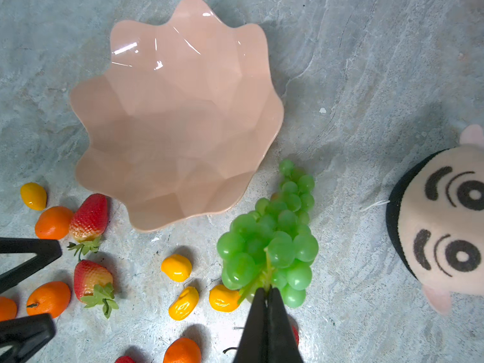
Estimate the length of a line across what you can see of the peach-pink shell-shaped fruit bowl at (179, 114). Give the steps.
Actual size ≈ 23.0 cm
Opposite edges: (119, 200), (233, 28)
Size in pixels = sqrt((233 - 119)^2 + (200 - 28)^2) = 206 px
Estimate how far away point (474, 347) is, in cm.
22.7
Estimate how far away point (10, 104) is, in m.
0.346
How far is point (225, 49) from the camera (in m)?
0.272
